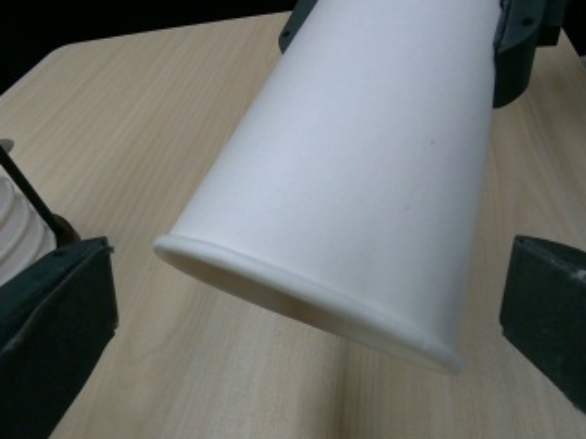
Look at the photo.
**How far is the point at (x=141, y=203) from the point at (x=173, y=333)? (in m)**
Best guess: 0.112 metres.

**Camera-to-point at (x=141, y=203) range? (in m)**
Somewhere near 0.278 metres.

**Which is farther away in this picture, the point at (x=359, y=213) or the point at (x=213, y=103)?**
Looks like the point at (x=213, y=103).

**Estimate the distance from the camera to the point at (x=270, y=182). (in m)**
It's about 0.082 metres away.

**Please report the distance between the lens and the point at (x=193, y=361). (in m)**
Somewhere near 0.192 metres.

